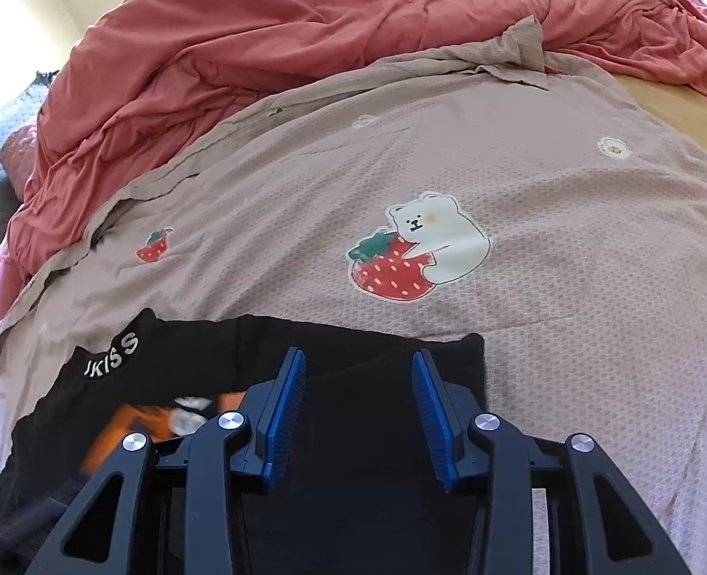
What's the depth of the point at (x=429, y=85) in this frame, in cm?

34.2

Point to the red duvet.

(x=335, y=13)

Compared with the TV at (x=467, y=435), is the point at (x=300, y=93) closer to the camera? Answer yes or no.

TV not found

